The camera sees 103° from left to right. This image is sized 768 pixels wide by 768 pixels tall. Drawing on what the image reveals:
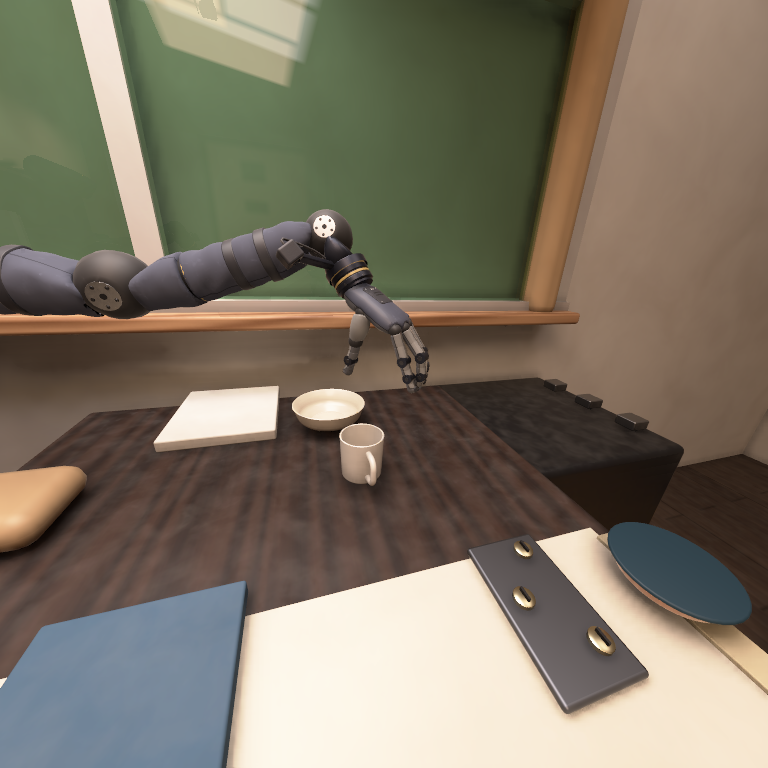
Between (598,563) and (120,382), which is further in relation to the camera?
(120,382)

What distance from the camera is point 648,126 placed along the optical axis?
1051mm

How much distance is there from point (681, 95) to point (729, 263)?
0.81 meters

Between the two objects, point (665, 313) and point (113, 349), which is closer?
point (113, 349)

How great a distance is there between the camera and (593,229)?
1.14 meters

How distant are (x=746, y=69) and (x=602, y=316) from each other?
0.93m

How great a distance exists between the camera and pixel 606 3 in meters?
0.76

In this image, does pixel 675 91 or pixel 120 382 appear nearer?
pixel 120 382

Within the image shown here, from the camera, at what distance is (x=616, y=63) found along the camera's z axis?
86.2cm

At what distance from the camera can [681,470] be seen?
6.309 feet

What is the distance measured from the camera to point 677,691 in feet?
0.99

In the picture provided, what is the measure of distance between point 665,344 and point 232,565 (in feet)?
6.49

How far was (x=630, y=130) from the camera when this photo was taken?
1.04m

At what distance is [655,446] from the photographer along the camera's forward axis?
82.5 cm

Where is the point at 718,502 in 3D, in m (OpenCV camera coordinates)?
(1.846, 0.654, 1.664)

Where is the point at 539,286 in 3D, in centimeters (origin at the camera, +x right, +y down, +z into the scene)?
(52.3, -32.8, 101.4)

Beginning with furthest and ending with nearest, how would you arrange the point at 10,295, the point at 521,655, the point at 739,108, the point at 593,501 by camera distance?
1. the point at 739,108
2. the point at 593,501
3. the point at 10,295
4. the point at 521,655

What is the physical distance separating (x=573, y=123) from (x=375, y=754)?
1.32 metres

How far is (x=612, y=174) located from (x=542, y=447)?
1040 millimetres

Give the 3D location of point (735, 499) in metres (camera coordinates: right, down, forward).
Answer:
(1.972, 0.648, 1.692)

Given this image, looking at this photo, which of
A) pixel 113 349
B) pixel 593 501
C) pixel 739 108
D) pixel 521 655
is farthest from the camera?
pixel 739 108

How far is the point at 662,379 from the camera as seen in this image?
1.58 meters

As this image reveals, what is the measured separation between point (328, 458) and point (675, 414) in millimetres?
2100
